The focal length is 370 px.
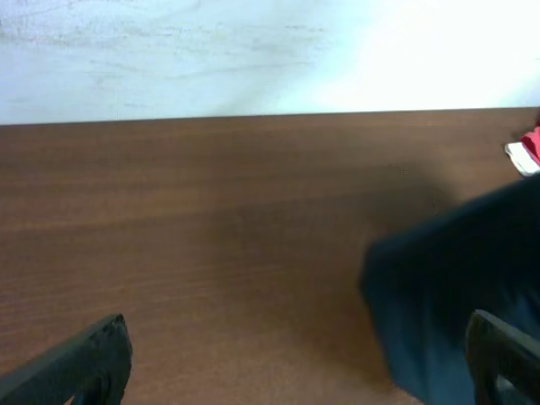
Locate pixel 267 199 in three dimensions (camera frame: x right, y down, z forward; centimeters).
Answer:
(-0.3, -0.4, 47.8)

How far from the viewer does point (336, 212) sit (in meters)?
0.486

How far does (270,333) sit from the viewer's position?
392 mm

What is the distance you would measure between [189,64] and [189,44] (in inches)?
1.14

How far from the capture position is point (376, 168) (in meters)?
0.537

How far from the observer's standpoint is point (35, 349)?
354 mm

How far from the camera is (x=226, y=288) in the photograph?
41.0 cm

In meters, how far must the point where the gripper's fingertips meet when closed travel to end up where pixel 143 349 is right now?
0.321

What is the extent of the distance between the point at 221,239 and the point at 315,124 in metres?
0.241

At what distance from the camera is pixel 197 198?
46.3cm

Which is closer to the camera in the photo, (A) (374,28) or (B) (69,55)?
(B) (69,55)

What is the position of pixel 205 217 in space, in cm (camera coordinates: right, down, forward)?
(-7.7, 1.8, 45.1)

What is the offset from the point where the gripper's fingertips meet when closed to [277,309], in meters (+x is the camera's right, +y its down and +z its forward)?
(0.002, 0.086, 0.312)

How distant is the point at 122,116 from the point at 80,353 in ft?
1.545

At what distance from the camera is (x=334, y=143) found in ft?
1.797

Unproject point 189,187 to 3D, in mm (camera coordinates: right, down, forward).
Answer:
(-100, -19, 469)

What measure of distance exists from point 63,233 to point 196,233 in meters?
0.140

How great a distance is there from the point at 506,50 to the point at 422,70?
141 mm

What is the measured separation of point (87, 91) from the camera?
1.490ft

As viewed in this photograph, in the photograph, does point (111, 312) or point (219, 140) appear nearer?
point (111, 312)

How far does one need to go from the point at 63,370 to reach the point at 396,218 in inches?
18.71

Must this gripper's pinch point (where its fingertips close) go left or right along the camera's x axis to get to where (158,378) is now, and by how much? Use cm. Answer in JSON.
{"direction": "left", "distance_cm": 11.3}

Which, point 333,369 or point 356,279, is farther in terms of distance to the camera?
point 356,279

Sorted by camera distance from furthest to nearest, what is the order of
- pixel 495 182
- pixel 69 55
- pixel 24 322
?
pixel 495 182 → pixel 69 55 → pixel 24 322

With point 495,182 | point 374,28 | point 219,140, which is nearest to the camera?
point 374,28

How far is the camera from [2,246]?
1.305 feet

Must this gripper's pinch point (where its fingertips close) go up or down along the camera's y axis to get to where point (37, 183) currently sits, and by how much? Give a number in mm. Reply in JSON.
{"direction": "up", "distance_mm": 55}
